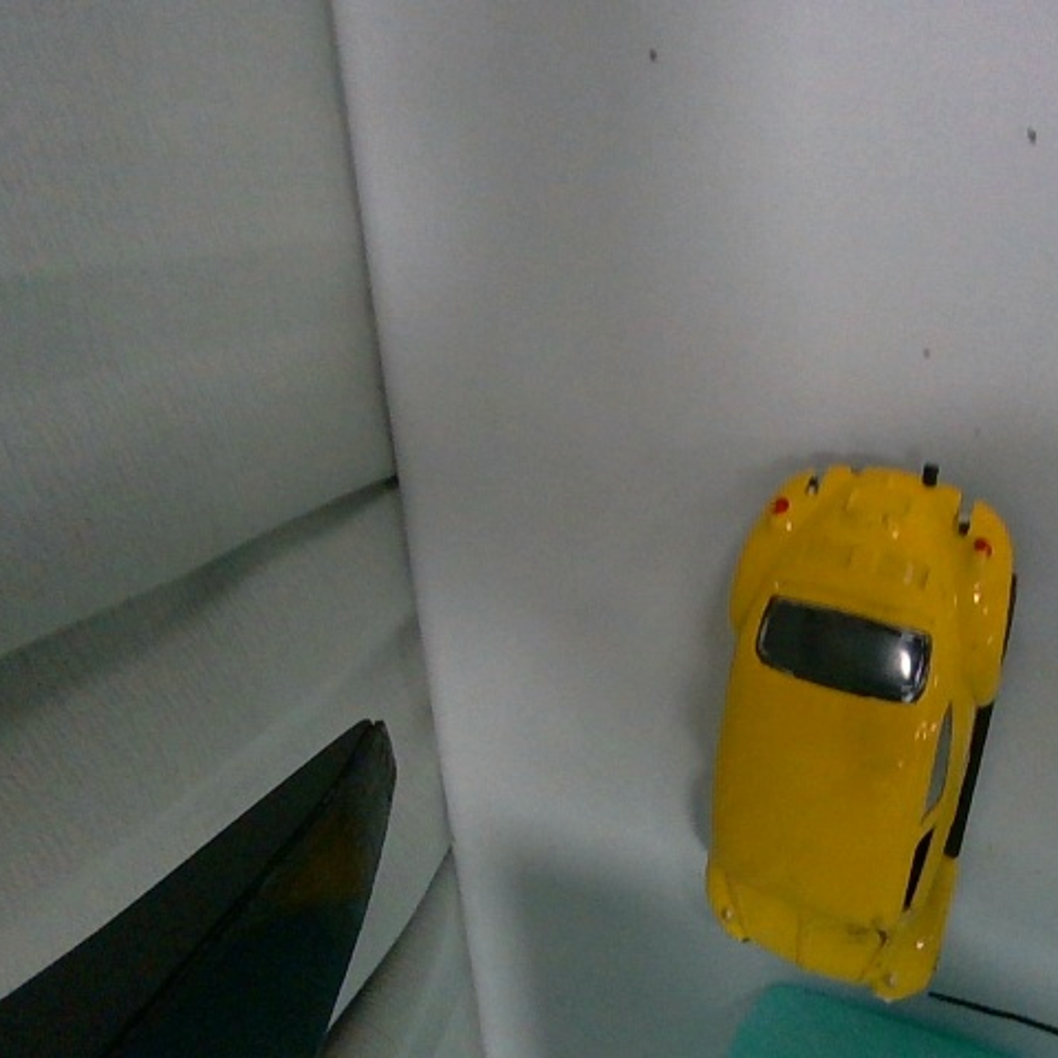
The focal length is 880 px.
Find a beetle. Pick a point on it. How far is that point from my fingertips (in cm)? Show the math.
Where the fingertips would meet: pixel (730, 727), depth ≈ 10.2 cm
Beetle: pixel (854, 739), depth ≈ 13.2 cm
Forward = object depth − fingertip depth = 13.2 − 10.2 = 3.0 cm
Right of the fingertips ≈ 2.1 cm
Down from the fingertips ≈ 0.8 cm
Straight-line distance = √(forward² + right² + down²) = √(3.0² + 2.1² + 0.8²) = 3.7 cm
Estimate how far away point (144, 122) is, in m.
0.127
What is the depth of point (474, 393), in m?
0.182
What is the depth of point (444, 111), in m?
0.162
